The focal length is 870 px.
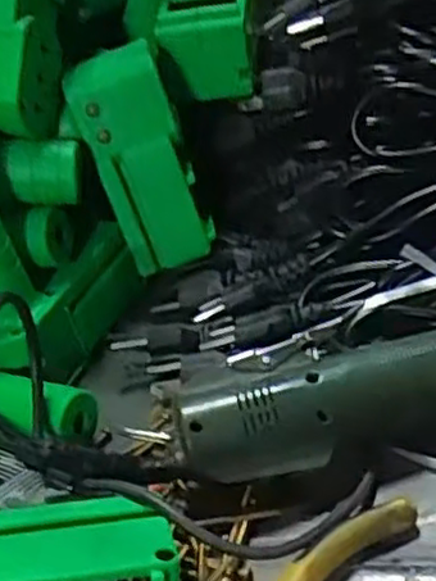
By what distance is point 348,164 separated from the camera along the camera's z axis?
510 millimetres

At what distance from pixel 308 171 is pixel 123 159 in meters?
0.11

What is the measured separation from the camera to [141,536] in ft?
1.04

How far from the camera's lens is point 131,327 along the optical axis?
50.5 cm

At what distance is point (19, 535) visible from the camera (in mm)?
318

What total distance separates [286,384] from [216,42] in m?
0.22

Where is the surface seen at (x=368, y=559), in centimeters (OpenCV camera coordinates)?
(6.1, 10.8, 34.0)

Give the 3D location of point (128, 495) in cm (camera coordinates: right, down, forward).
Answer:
(-3.5, 8.0, 33.5)

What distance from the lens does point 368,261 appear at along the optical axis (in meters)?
0.48

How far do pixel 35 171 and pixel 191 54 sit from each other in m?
0.11

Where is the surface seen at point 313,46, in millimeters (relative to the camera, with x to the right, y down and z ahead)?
(55, -137, 518)

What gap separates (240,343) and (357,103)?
0.530 feet

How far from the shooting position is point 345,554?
332 millimetres

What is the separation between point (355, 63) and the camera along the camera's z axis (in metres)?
0.51

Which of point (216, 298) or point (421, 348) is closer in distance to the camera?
point (421, 348)

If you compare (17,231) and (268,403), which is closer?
(268,403)

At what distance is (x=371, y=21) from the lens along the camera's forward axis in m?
0.50

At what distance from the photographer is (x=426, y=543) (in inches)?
13.41

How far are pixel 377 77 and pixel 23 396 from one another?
0.838ft

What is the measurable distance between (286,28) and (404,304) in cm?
18.7
